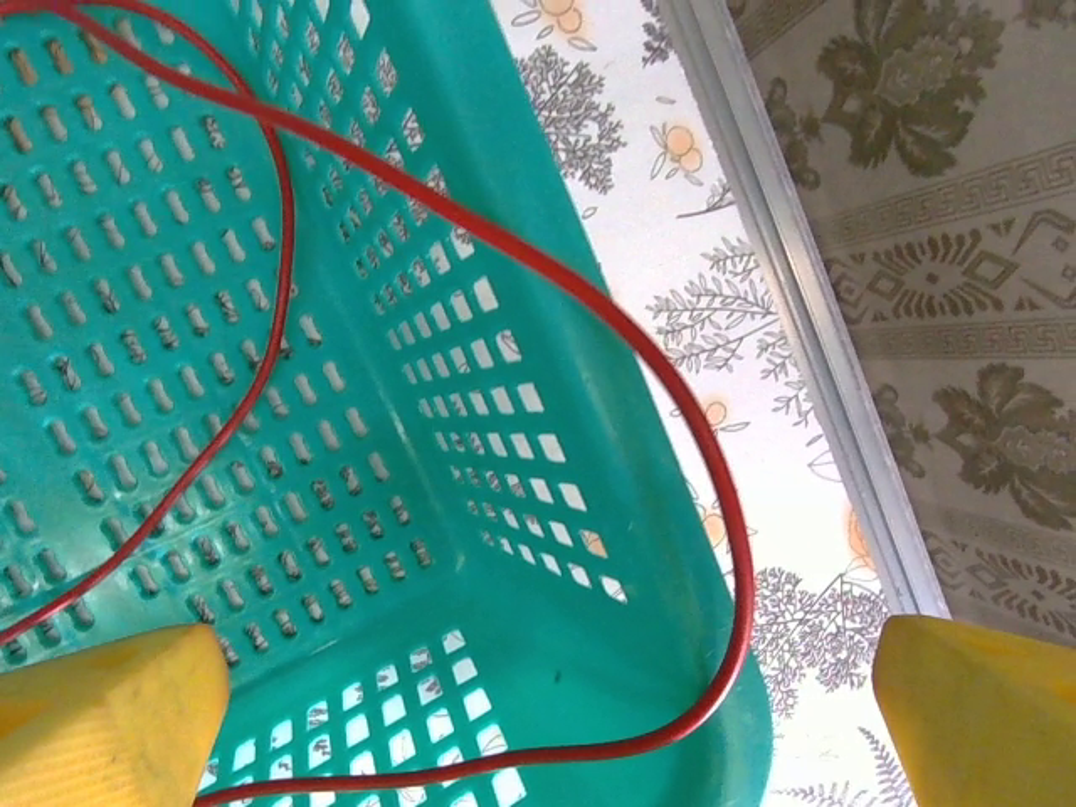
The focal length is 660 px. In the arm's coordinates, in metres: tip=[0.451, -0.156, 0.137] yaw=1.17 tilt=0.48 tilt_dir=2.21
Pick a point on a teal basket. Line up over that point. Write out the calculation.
Teal basket: at (443, 553)
Where the gripper would land: (454, 513)
Gap right in the picture ≈ -0.003 m
Gap up in the picture ≈ -0.014 m
Picture right, in the arm's axes = (cos(yaw), sin(yaw)) = (cos(1.17), sin(1.17)) = (0.390, 0.921)
Picture up, in the arm's axes = (-sin(yaw), cos(yaw)) = (-0.921, 0.390)
Move = gap right × picture right + gap up × picture up = -0.003 × (0.390, 0.921) + (-0.014) × (-0.921, 0.390) = (0.012, -0.008) m
Target = tip + move = (0.451, -0.156) + (0.012, -0.008) = (0.463, -0.164) m
Distance to move = √(0.012² + (-0.008)²) = 0.014 m
Already lined up (within 0.02 m)? 0.014 < 0.02, so yes
